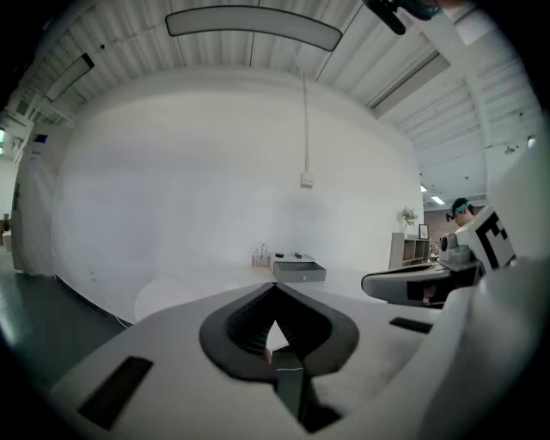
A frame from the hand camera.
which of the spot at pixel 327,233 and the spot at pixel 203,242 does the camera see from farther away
spot at pixel 327,233
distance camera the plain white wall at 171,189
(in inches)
27.4
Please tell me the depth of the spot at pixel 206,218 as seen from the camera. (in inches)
28.9
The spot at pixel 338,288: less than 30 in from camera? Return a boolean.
True
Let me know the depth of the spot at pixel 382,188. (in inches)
40.4
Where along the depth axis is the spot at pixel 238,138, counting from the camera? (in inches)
31.1
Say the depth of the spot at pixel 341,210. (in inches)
35.9
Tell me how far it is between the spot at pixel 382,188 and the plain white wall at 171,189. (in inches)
68.7
